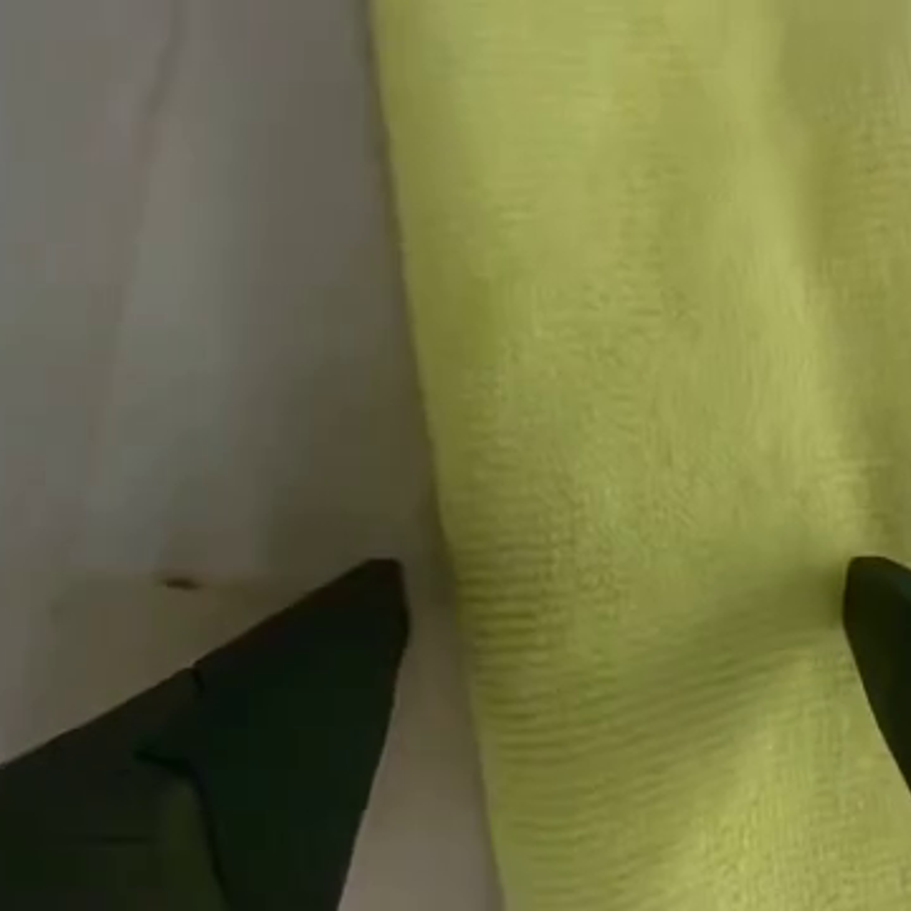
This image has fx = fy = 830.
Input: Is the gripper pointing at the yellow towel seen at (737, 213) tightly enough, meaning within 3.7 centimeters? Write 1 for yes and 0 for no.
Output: 0
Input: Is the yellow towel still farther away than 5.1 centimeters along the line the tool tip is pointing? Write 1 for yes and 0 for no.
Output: 0
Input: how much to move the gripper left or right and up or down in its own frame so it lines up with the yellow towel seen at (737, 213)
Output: right 1.3 centimeters and up 4.6 centimeters
